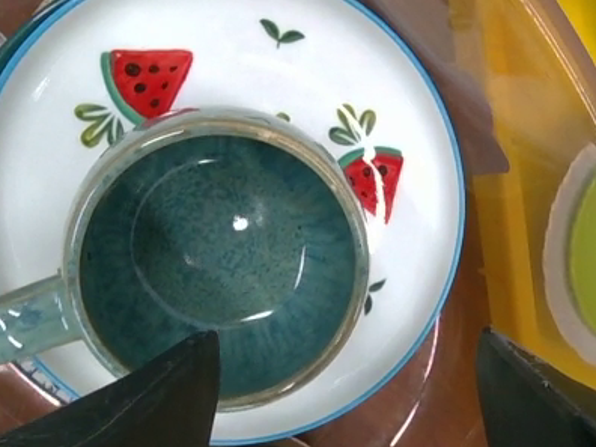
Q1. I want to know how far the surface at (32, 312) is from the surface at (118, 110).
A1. ~9.8 cm

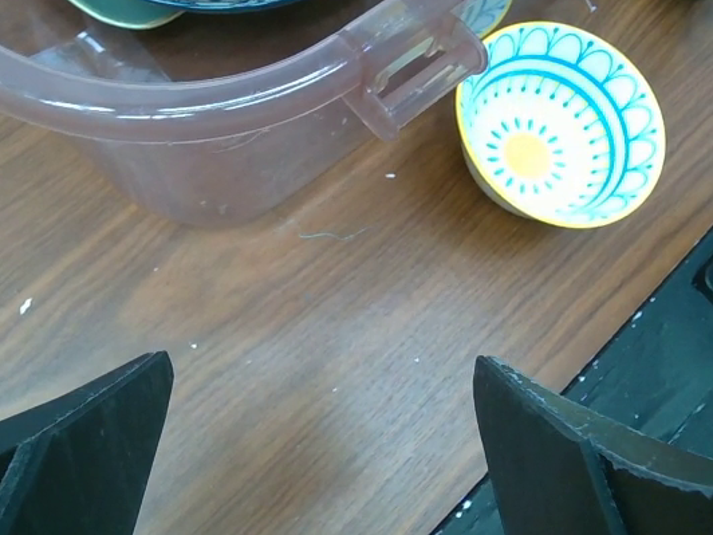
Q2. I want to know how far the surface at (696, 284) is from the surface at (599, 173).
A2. ~9.7 cm

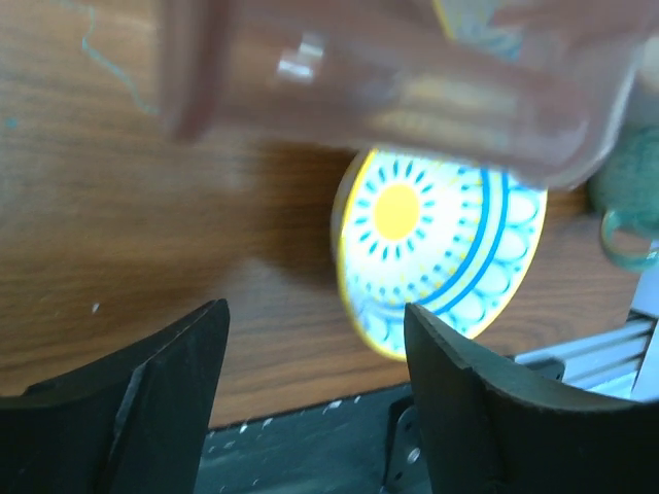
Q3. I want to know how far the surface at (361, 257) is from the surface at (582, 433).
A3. ~16.5 cm

